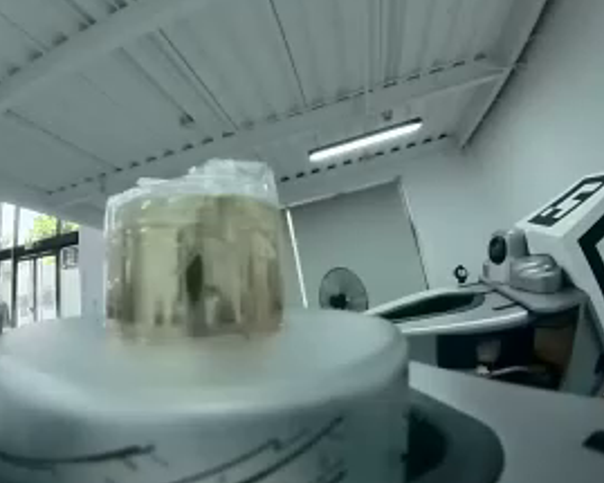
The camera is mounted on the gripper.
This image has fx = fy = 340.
* **depth at the spot at (x=39, y=57):** 1.72 meters.
* **distance to the spot at (x=284, y=174) minus distance to the spot at (x=61, y=21):** 3.79 meters.
* **camera-to-spot at (x=414, y=86) distance:** 3.51 meters.
* **the spot at (x=21, y=198) observed depth:** 3.55 meters.
* **the spot at (x=97, y=108) camera depth:** 2.56 meters.
